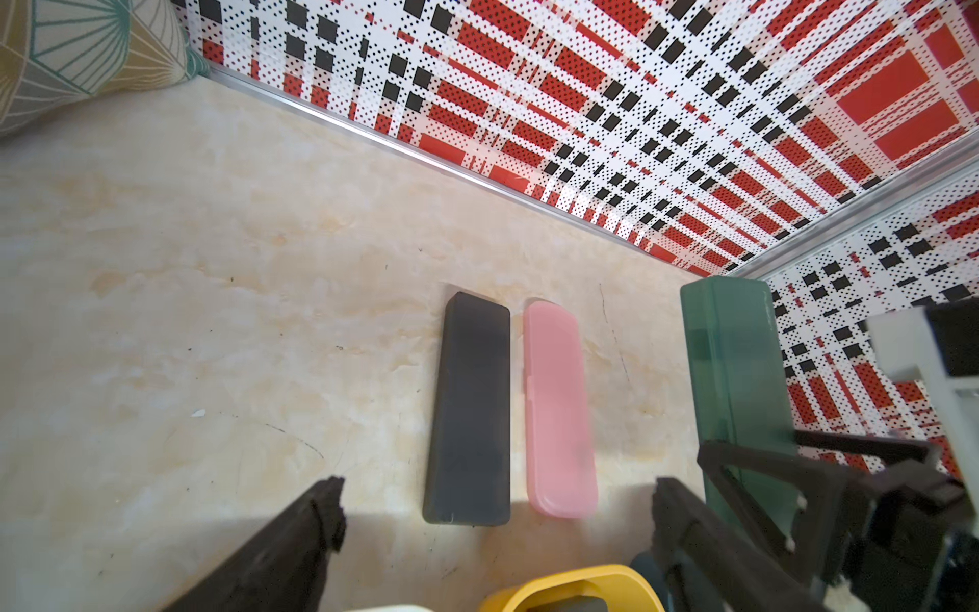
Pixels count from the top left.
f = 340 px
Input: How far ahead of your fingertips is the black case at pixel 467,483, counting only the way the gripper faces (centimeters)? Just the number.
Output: 12.2
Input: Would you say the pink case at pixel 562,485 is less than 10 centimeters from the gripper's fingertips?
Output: no
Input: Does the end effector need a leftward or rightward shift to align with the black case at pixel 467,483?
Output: left
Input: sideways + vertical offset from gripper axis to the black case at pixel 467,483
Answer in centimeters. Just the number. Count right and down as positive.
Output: [-2.1, 15.7]
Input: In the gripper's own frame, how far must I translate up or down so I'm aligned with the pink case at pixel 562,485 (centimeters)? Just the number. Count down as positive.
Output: 20.4
